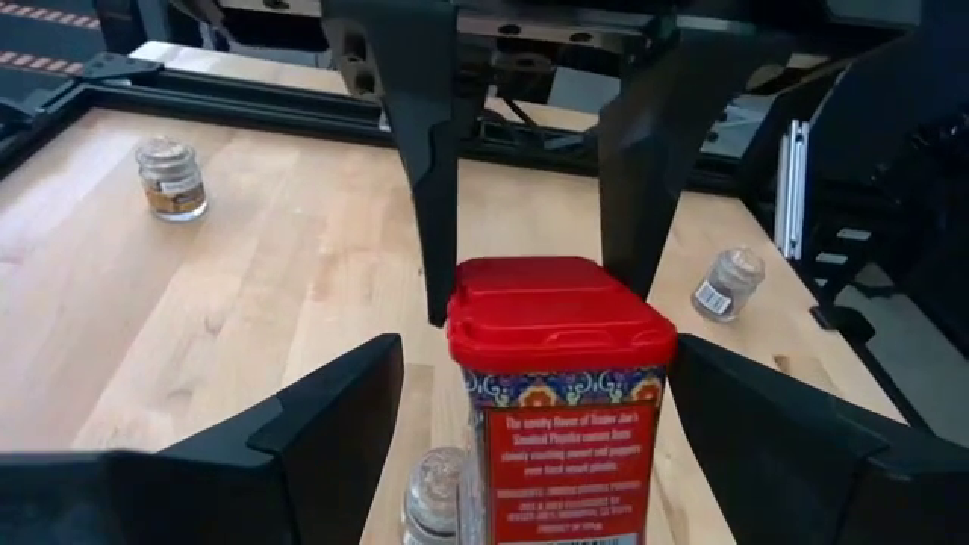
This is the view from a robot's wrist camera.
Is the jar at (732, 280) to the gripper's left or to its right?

right

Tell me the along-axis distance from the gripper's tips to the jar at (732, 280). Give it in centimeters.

roughly 28.2 cm

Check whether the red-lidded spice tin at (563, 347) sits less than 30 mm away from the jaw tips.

yes

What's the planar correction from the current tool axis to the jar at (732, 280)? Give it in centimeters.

19.0 cm right, then 8.5 cm down

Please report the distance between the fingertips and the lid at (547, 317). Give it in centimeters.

roughly 1.4 cm

